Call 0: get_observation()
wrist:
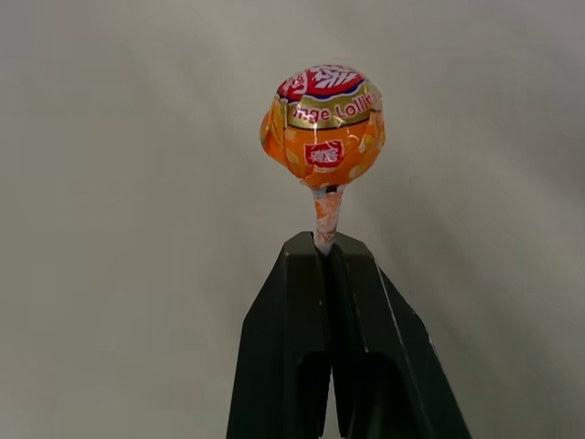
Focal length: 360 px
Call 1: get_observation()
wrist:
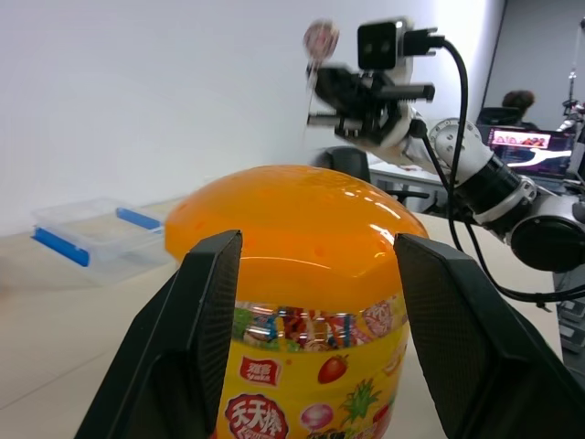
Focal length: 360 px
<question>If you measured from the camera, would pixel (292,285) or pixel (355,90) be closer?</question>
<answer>pixel (292,285)</answer>
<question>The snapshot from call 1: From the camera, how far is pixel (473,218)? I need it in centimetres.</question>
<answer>38.3 centimeters</answer>
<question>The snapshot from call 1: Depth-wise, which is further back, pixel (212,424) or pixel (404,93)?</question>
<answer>pixel (404,93)</answer>
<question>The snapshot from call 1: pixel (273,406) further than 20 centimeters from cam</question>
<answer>no</answer>
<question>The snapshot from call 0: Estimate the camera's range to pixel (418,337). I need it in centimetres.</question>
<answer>6.2 centimeters</answer>
